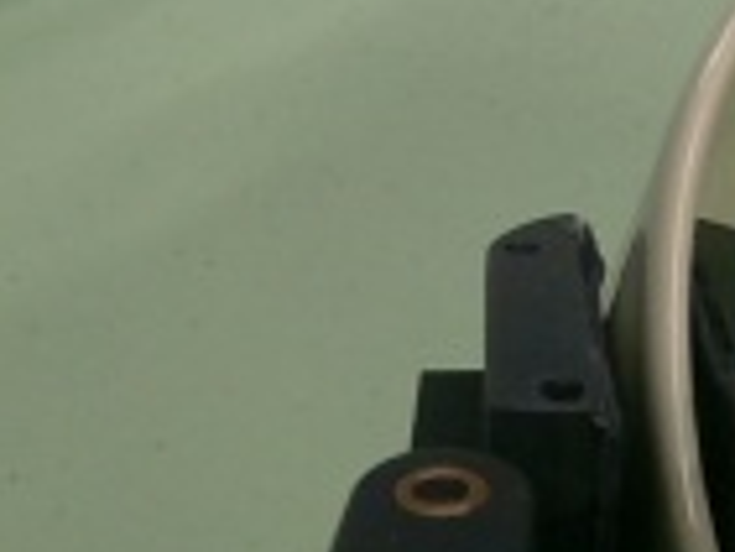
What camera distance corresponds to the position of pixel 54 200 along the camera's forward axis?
0.494 feet

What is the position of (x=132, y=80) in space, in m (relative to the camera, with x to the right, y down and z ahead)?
(-0.032, -0.027, 0.160)

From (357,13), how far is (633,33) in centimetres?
4.5

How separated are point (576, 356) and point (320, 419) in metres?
0.071

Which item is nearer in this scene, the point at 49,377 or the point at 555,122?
the point at 49,377

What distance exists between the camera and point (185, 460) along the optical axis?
5.48 inches

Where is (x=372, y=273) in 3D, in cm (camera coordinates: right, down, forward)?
(0.1, 0.0, 15.3)

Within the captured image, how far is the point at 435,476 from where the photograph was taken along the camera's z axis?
6.7cm

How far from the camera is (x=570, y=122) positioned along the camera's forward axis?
0.558 ft

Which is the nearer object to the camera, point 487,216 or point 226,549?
point 226,549

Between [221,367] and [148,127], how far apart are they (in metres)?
0.036

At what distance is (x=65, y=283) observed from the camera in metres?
0.146

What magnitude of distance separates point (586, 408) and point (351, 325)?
0.080 m

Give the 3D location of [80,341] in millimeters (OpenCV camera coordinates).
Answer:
(-34, 8, 143)

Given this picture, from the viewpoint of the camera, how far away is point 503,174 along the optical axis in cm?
16.4

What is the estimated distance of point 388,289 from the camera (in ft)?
0.501

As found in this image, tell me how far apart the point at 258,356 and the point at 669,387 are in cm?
8.0

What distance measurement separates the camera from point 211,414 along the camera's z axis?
14.2cm

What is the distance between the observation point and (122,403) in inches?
5.54
